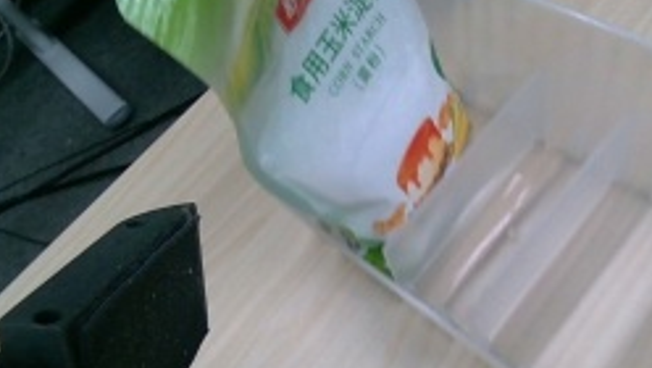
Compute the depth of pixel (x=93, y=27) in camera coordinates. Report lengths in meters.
1.605 meters
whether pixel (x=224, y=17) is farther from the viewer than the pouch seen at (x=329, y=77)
No
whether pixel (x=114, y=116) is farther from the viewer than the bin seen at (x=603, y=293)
Yes
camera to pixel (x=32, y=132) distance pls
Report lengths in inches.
57.9 inches
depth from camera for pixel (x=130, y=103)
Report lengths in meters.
1.414 meters
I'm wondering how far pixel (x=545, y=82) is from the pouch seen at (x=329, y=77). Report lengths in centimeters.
12.3 centimeters
